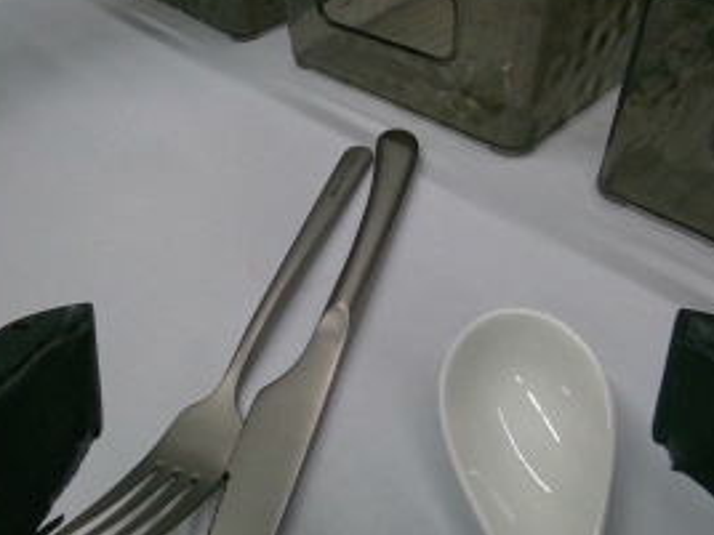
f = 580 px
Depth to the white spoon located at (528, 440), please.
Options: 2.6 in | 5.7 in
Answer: 5.7 in
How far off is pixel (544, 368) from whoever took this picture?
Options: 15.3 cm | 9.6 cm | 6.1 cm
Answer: 15.3 cm
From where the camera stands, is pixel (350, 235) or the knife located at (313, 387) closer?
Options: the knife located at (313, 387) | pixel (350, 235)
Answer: the knife located at (313, 387)
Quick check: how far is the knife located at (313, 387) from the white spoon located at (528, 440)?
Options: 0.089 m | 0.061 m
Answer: 0.061 m
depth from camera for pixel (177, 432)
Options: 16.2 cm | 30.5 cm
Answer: 16.2 cm
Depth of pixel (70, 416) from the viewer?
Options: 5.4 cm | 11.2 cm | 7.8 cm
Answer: 7.8 cm
